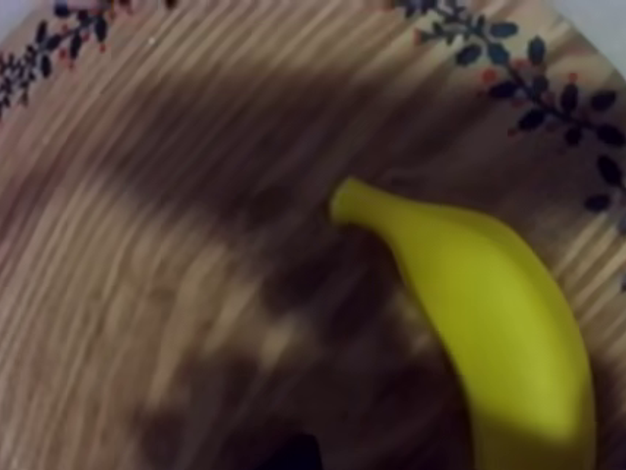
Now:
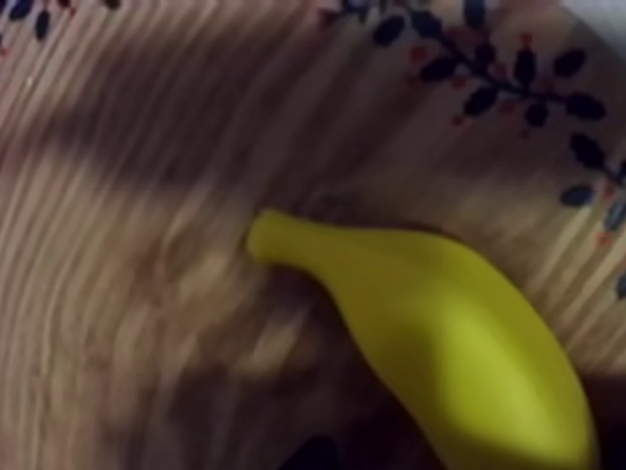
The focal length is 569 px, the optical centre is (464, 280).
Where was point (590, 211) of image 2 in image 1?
[606, 216]
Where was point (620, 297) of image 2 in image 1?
[623, 290]
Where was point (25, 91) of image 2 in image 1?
[145, 48]
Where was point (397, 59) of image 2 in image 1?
[471, 77]
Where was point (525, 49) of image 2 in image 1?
[571, 84]
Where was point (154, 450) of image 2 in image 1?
[197, 381]
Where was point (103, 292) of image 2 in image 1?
[183, 231]
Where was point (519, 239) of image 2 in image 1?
[549, 232]
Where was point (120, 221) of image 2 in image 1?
[213, 172]
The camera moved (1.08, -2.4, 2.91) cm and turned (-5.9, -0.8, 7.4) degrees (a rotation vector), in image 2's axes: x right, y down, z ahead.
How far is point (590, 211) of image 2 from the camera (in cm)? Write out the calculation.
In image 1: (606, 216)
Lens distortion: small
With the camera's turn undone = (606, 216) rotated by (5.9, 0.8, -7.4) degrees = (604, 137)
Parallax in y = 137 − 211 = -74 px
Pixels from centre = 137 − 280 = -143 px
Depth = (focal length × move down − pixels from centre × move ahead) / parallax = (569 × (-2.4) − (-143) × 2.91) / (-74) = (-1365.6 − (-416.13)) / (-74) = -949.47 / (-74) = 12.8 cm
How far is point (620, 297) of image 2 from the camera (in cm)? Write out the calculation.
In image 1: (623, 290)
Lens distortion: small
With the camera's turn undone = (623, 290) rotated by (5.9, 0.8, -7.4) degrees = (629, 210)
Parallax in y = 210 − 297 = -87 px
Pixels from centre = 210 − 280 = -70 px
Depth = (focal length × move down − pixels from centre × move ahead) / parallax = (569 × (-2.4) − (-70) × 2.91) / (-87) = (-1365.6 − (-203.7)) / (-87) = -1161.9 / (-87) = 13.4 cm
